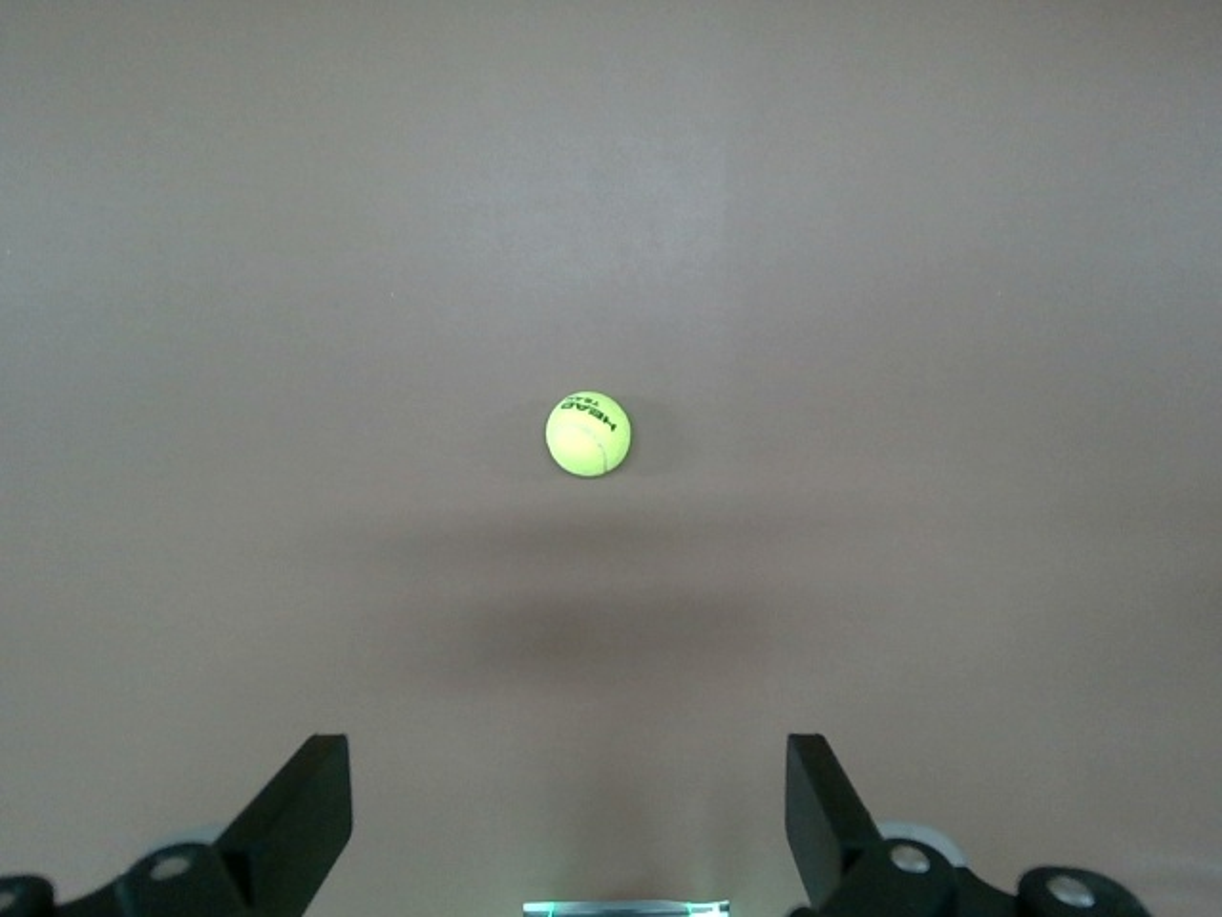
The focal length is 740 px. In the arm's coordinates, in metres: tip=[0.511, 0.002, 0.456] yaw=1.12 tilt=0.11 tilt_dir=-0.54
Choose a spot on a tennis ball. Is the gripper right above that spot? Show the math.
Tennis ball: pixel (587, 430)
Where the gripper would land: (608, 441)
Error right in the picture ~ -0.016 m
Error up in the picture ~ 0.009 m
Picture right, in the arm's axes = (cos(yaw), sin(yaw)) = (cos(1.12), sin(1.12)) = (0.436, 0.900)
Picture up, in the arm's axes = (-sin(yaw), cos(yaw)) = (-0.900, 0.436)
Move = error right * picture right + error up * picture up = -0.016 * (0.436, 0.900) + 0.009 * (-0.900, 0.436) = (-0.015, -0.010) m
New position = tip + move = (0.511, 0.002) + (-0.015, -0.010) = (0.496, -0.008) m
Length of the move = sqrt((-0.015)**2 + (-0.010)**2) = 0.018 m
Lined up (within 0.02 m)? 0.018 < 0.02, so yes
